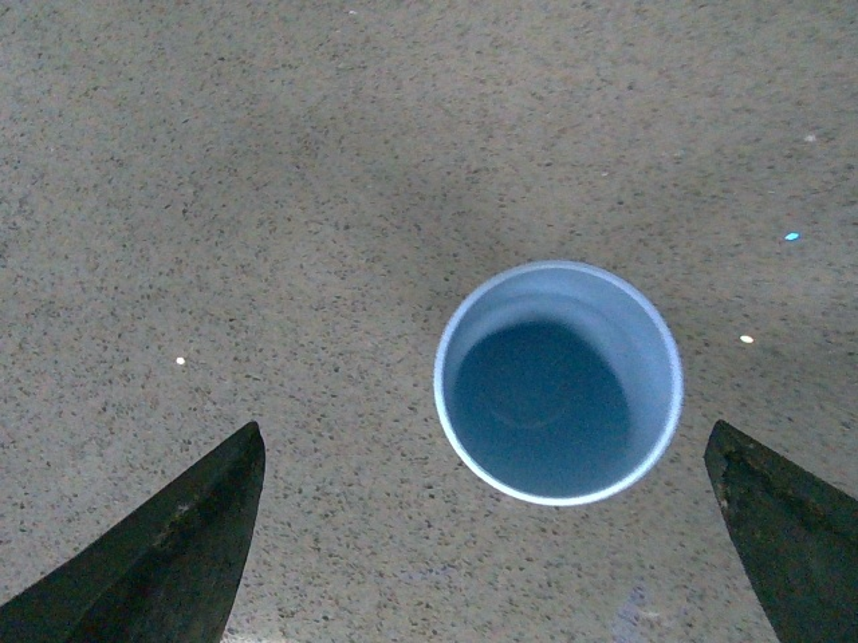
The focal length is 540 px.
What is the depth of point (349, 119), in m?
0.307
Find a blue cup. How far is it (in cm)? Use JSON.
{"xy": [558, 367], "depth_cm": 27.0}
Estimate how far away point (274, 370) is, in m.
0.287
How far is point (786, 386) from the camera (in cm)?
26.3
